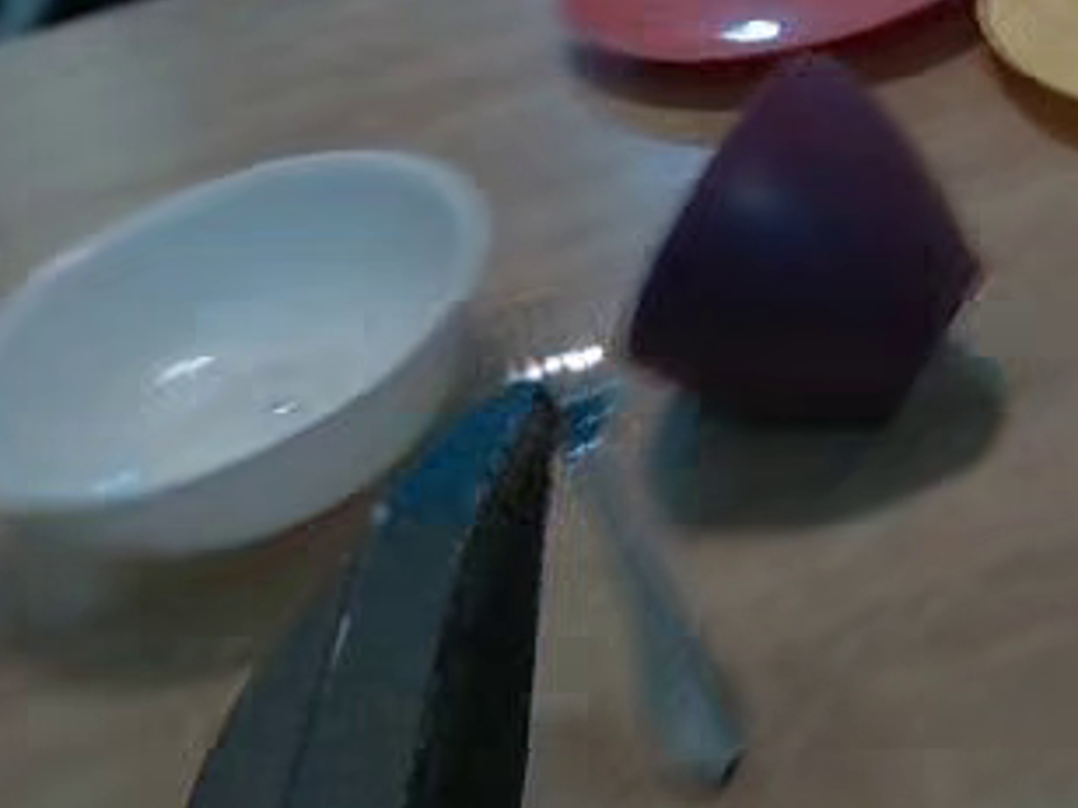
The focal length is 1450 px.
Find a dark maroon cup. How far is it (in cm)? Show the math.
Pixel: (813, 271)
Edges: (724, 409), (901, 133)
Size in the image = sqrt((901 - 724)^2 + (409 - 133)^2) = 328 px
Real size: about 7.9 cm
Depth = focal length * real size / size in the image = 1450 * 7.9 / 328 = 34.9 cm
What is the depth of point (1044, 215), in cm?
43.2
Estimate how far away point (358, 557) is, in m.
0.09
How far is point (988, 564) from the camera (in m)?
0.32
